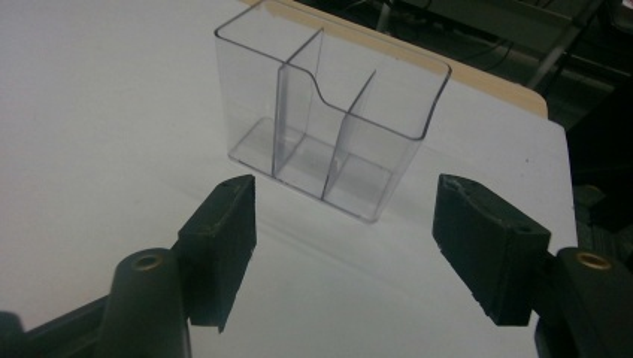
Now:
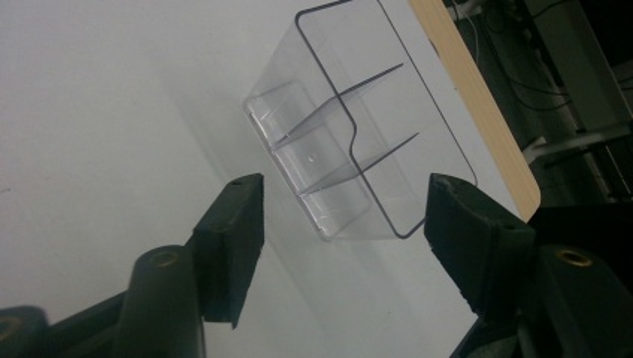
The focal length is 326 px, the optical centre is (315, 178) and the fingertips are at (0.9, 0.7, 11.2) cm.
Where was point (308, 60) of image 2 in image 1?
[256, 68]
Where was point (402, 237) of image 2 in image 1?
[416, 139]
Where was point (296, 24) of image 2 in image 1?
[218, 37]
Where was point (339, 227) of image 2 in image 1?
[375, 204]
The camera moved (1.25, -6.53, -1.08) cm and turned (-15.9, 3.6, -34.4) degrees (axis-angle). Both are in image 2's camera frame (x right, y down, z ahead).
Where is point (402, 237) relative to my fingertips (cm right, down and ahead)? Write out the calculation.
Same point in image 1: (416, 139)
Lens distortion: small
Without the rotation = (416, 139) rotated by (15.9, -3.6, 34.4) degrees = (430, 111)
Shift in y = 111 - 237 = -126 px
Pixels from centre = 111 - 178 = -67 px
Depth = (focal length * move down - pixels from centre * move ahead) / shift = (326 * (-6.53) - (-67) * (-1.08)) / (-126) = (-2128.78 - 72.36) / (-126) = -2201.14 / (-126) = 17.5 cm
Right of the camera = (x - centre x) * depth / focal length = (402 - 315) * 17.5 / 326 = 4.7 cm
Down from the camera = (y - centre y) * depth / focal length = (237 - 178) * 17.5 / 326 = 3.2 cm
Offset = (right, down, depth) - fingertips = (4.7, 3.2, 17.5) - (0.9, 0.7, 11.2) = (3.8, 2.5, 6.3) cm
Is that point where the fingertips would close? no
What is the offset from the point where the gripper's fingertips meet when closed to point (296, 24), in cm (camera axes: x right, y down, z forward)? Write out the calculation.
Same point in image 1: (218, 37)
Lens distortion: small
Without the rotation = (218, 37) rotated by (15.9, -3.6, 34.4) degrees = (324, -134)
Shift in y = -134 - 24 = -158 px
Pixels from centre = -134 - 178 = -312 px
Depth = (focal length * move down - pixels from centre * move ahead) / shift = (326 * (-6.53) - (-312) * (-1.08)) / (-158) = (-2128.78 - 336.96) / (-158) = -2465.74 / (-158) = 15.6 cm
Right of the camera = (x - centre x) * depth / focal length = (296 - 315) * 15.6 / 326 = -0.9 cm
Down from the camera = (y - centre y) * depth / focal length = (24 - 178) * 15.6 / 326 = -7.4 cm
Offset = (right, down, depth) - fingertips = (-0.9, -7.4, 15.6) - (0.9, 0.7, 11.2) = (-1.8, -8.1, 4.4) cm
Is that point where the fingertips would close? no
